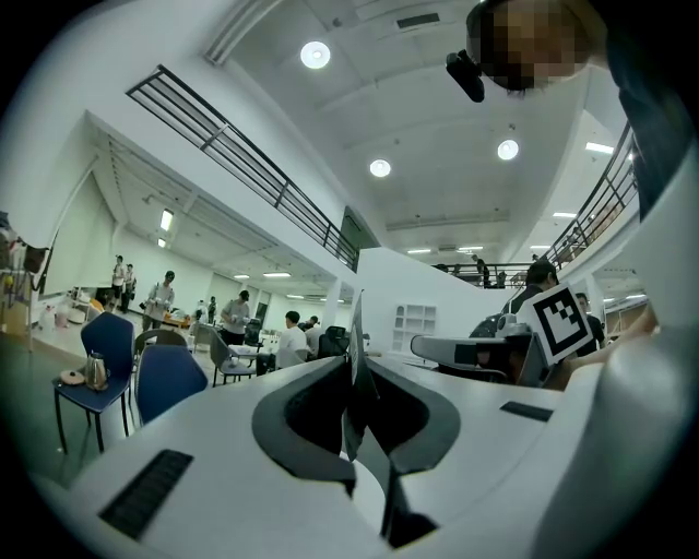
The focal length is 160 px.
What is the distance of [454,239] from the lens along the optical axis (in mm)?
8184

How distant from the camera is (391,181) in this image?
5806 mm

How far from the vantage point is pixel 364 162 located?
5.159 metres

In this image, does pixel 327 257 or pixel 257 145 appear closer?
pixel 257 145

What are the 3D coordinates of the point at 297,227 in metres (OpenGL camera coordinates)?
(-1.113, 1.064, -3.360)

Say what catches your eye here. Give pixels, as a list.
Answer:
- thin flat tea bag packet (355, 353)

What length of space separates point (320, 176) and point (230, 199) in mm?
3120

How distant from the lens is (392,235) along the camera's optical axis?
353.71 inches

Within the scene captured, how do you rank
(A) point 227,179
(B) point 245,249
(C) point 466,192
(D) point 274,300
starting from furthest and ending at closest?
(D) point 274,300, (C) point 466,192, (B) point 245,249, (A) point 227,179

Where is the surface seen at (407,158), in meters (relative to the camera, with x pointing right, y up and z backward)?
(1.980, 4.046, -4.749)

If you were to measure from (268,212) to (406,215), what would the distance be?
658.6 centimetres

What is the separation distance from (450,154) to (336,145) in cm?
373.3

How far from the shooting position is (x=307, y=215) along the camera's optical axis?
3.942 meters

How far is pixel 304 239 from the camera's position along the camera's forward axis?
11.589 feet

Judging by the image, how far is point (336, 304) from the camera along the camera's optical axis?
4.516 metres

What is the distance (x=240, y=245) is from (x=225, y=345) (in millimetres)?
3212

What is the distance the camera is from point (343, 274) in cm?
500.1

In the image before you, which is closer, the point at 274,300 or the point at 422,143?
the point at 422,143
